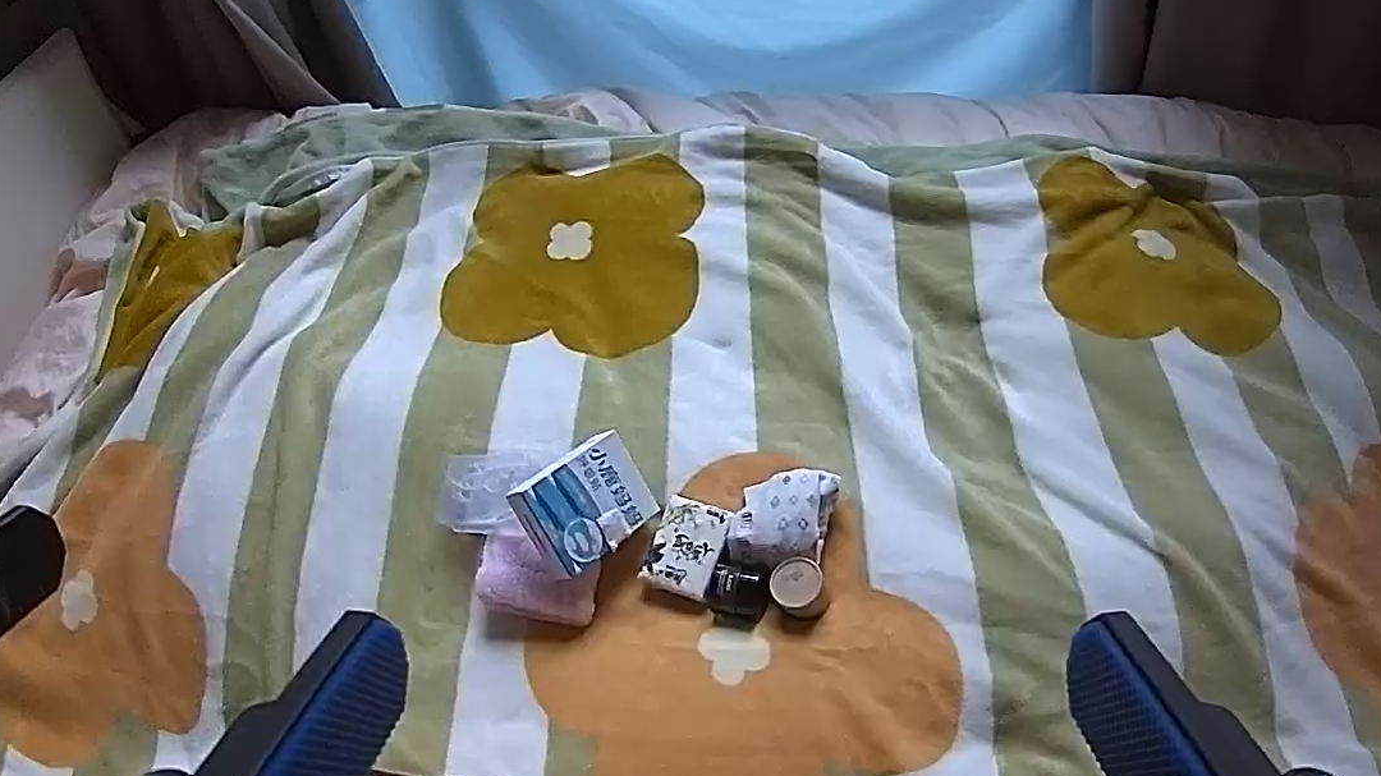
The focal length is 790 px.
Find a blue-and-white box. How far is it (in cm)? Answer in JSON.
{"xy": [587, 505], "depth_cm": 49.5}
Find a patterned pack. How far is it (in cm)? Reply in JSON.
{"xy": [689, 543], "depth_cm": 50.9}
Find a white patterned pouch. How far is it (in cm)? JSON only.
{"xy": [792, 512], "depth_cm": 49.9}
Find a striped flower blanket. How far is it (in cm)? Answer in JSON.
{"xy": [1054, 448], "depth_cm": 55.5}
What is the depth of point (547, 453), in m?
0.567
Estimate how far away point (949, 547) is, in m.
0.501
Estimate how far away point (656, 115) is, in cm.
87.4
